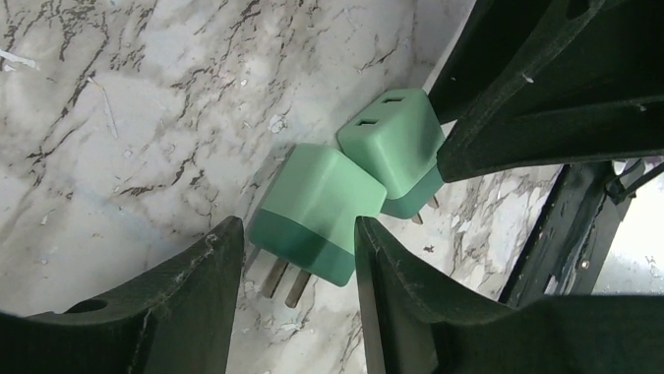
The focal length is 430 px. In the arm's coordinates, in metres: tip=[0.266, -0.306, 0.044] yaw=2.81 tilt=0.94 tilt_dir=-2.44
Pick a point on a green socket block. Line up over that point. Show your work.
Green socket block: at (325, 192)
Spot straight below the gripper: (292, 224)
Offset right in the image ~ 0.013 m
Offset up in the image ~ 0.011 m
Image right, in the arm's axes = (cos(yaw), sin(yaw)) = (cos(2.81), sin(2.81)) = (-0.946, 0.326)
Image up, in the arm's axes = (-sin(yaw), cos(yaw)) = (-0.326, -0.946)
Move = offset right * image right + offset up * image up = 0.013 * (-0.946, 0.326) + 0.011 * (-0.326, -0.946) = (-0.016, -0.006) m
Goal = tip + move = (0.266, -0.306) + (-0.016, -0.006) = (0.250, -0.312) m
Distance to move = sqrt((-0.016)**2 + (-0.006)**2) = 0.017 m
Lined up before moving (within 0.02 m)? 0.017 < 0.02, so yes
